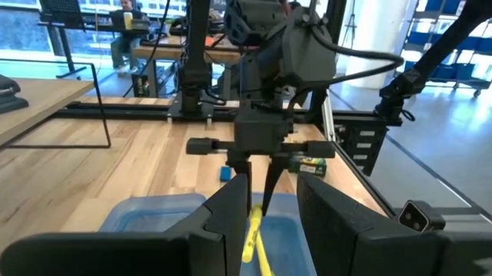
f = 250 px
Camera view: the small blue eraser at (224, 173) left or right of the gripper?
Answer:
left
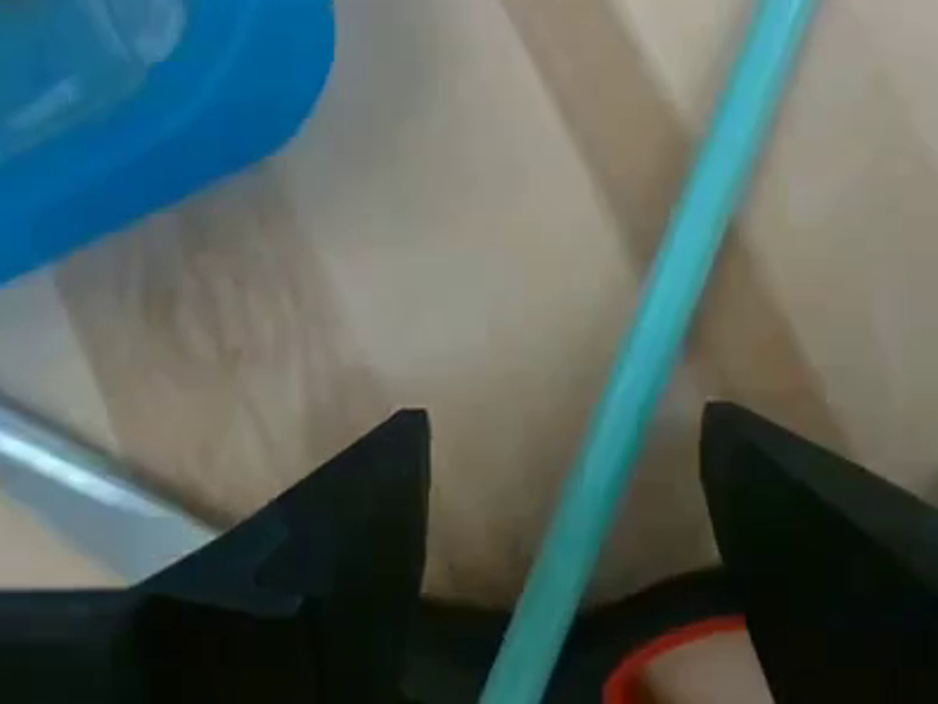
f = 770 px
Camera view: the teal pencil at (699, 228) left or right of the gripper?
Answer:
right
